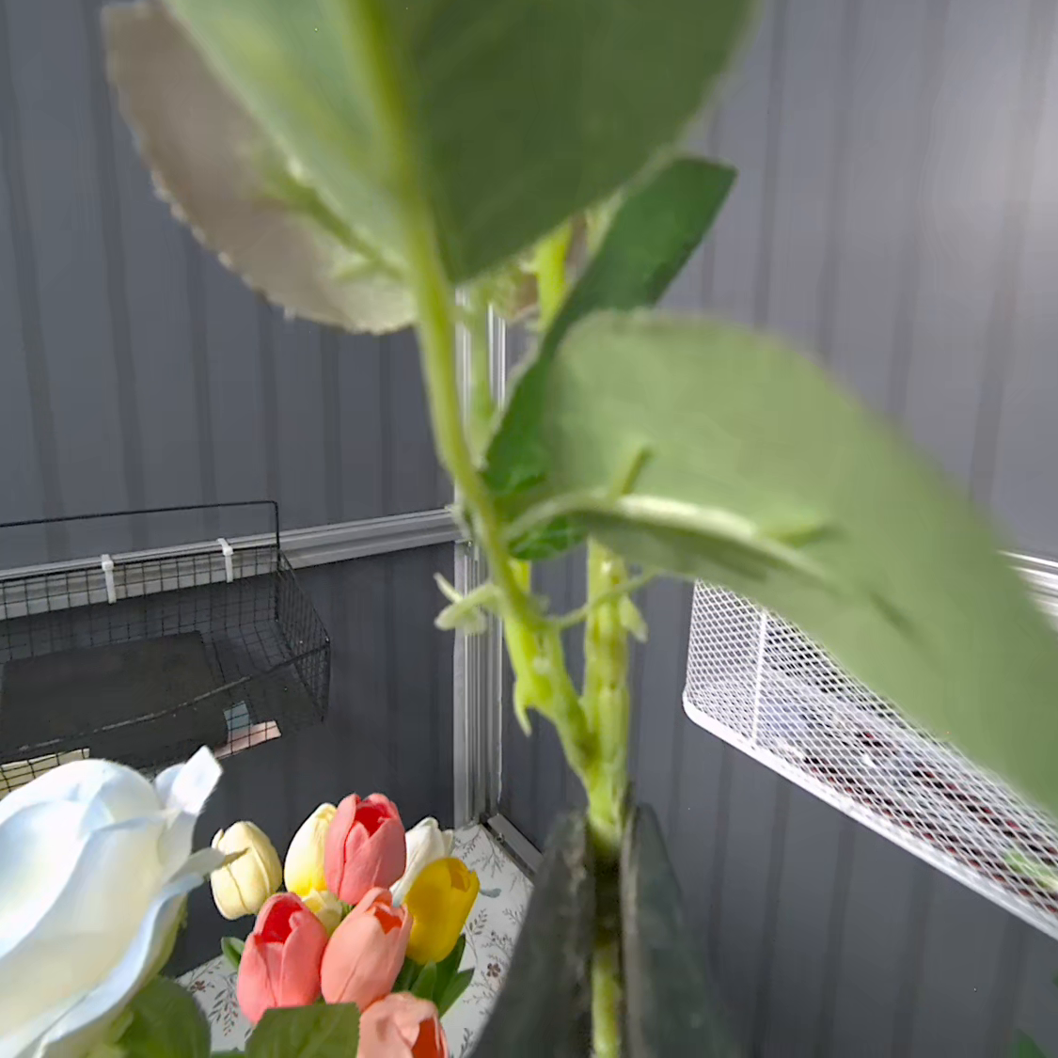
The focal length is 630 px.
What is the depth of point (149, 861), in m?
0.157
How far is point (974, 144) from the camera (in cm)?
37.0
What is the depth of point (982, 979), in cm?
40.6
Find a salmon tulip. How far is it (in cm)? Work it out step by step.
Pixel: (282, 954)
Edge pixels: (243, 954), (320, 964)
Apparent size = sqrt((320 - 243)^2 + (964 - 954)^2) = 78 px
Real size: about 3.1 cm
Depth = focal length * real size / apparent size = 630 * 3.1 / 78 = 25.0 cm
